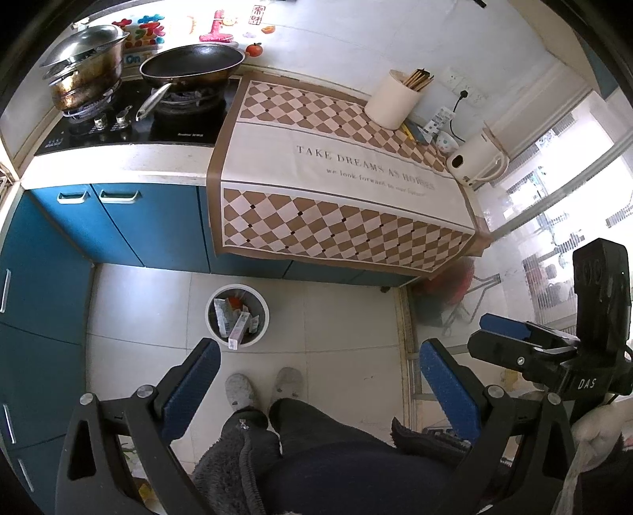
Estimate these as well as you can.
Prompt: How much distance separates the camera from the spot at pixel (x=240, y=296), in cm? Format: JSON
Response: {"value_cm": 97.6}

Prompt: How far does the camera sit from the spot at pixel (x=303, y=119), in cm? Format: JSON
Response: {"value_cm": 63.8}

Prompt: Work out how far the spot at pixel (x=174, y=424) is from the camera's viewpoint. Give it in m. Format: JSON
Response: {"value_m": 0.065}

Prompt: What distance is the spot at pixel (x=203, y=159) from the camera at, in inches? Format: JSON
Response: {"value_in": 18.5}

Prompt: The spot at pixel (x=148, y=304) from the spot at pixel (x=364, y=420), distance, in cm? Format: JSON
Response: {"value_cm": 127.3}

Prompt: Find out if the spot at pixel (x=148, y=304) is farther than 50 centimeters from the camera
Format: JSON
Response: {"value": true}

